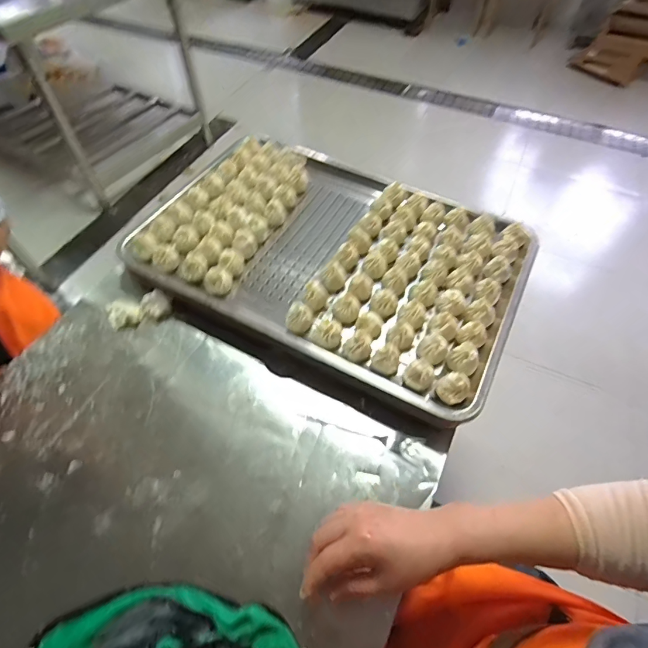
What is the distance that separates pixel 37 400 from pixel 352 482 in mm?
440

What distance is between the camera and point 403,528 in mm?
378

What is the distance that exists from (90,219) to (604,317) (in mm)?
2306

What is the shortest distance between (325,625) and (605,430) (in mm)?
1358

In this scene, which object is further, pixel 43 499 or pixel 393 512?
pixel 43 499

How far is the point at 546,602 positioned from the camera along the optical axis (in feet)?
1.437

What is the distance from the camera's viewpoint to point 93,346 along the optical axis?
1.999 ft

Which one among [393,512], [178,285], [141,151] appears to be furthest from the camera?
[141,151]

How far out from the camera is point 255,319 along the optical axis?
1.908 feet

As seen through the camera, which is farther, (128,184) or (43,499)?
(128,184)

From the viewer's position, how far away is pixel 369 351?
54.3cm

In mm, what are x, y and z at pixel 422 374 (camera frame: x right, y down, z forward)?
(123, 63, 512)

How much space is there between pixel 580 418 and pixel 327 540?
53.37 inches

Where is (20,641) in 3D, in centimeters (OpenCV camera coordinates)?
(-30.3, 31.7, 40.8)

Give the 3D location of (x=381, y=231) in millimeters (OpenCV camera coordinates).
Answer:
(97, -156, 691)

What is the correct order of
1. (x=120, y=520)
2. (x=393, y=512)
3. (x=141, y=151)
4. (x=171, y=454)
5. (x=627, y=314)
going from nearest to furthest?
(x=393, y=512), (x=120, y=520), (x=171, y=454), (x=627, y=314), (x=141, y=151)

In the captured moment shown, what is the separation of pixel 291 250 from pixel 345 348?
0.717 ft

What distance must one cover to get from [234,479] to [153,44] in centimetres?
228.9

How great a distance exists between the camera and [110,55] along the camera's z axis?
2184 mm

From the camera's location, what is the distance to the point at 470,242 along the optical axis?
66.4cm

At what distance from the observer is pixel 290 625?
16.57 inches

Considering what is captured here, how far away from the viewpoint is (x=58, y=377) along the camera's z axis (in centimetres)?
58.1

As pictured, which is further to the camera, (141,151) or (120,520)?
(141,151)
